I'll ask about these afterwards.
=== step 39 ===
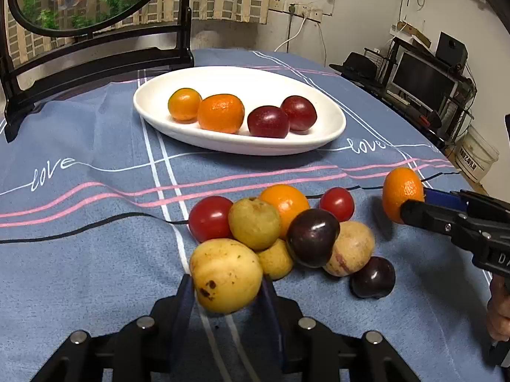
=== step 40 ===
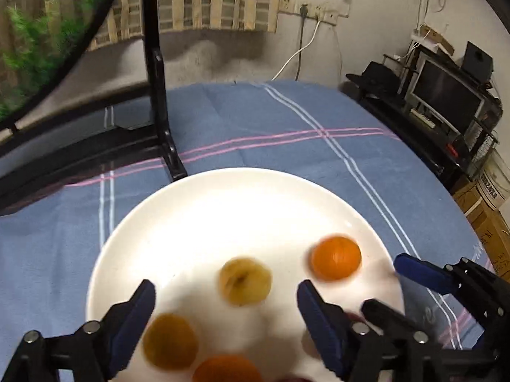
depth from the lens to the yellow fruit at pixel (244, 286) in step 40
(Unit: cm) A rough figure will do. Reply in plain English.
I'd say 15 cm.
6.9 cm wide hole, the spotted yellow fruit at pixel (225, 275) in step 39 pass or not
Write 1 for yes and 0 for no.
1
